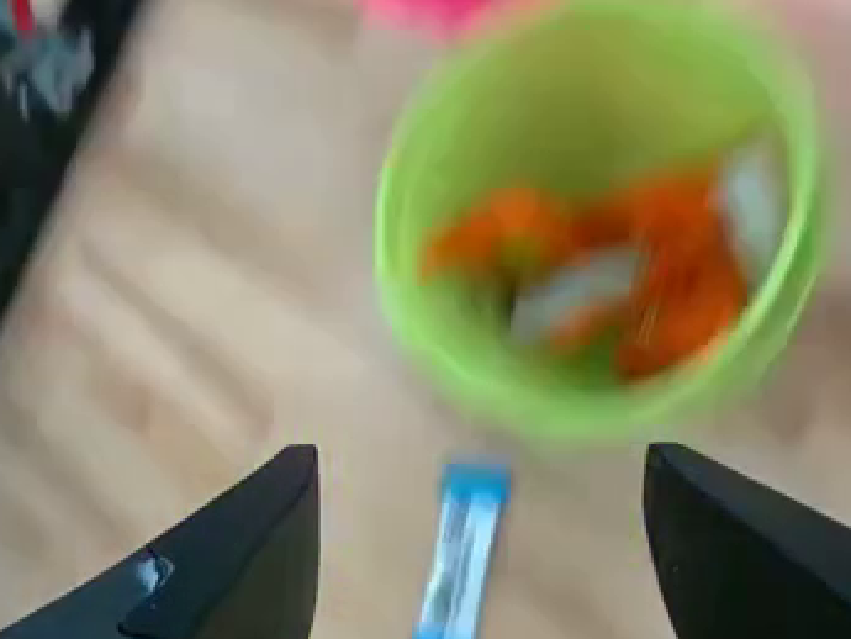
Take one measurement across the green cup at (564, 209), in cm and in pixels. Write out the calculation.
Real span ≈ 14.8 cm
Edges: (378, 209), (820, 209)
Span in the image = 820 − 378 = 442 px
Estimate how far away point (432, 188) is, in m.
0.312
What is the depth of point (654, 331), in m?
0.304
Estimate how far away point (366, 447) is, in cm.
42.3
